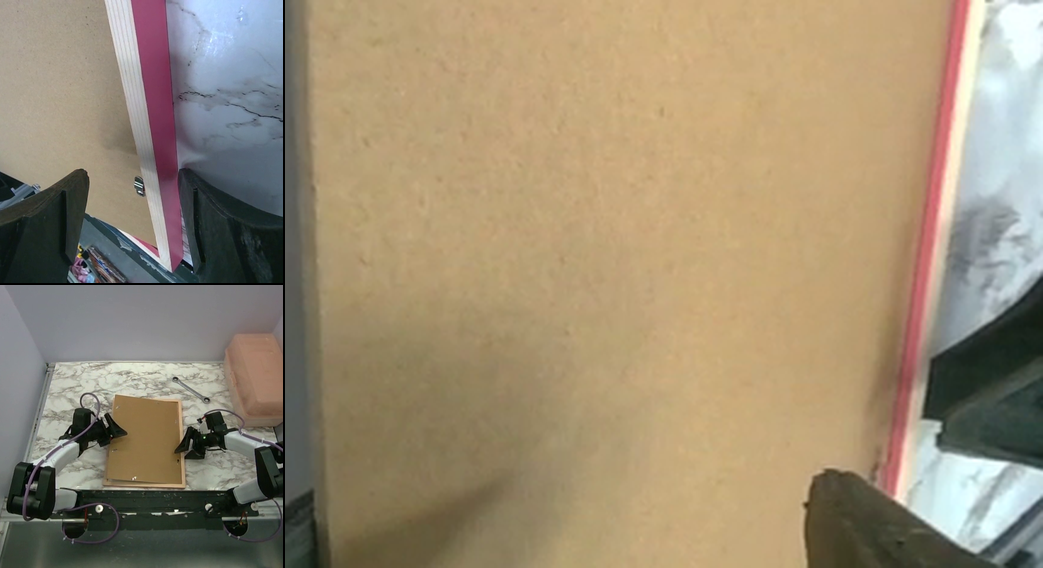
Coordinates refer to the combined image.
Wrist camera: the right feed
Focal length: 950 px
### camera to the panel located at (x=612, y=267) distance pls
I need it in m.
0.172m

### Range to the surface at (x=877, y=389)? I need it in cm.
37.6cm

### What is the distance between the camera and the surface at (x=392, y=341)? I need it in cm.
12.1cm

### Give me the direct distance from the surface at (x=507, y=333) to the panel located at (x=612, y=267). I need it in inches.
1.3in

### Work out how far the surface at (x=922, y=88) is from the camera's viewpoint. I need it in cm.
35.7cm

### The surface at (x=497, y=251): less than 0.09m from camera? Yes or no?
no

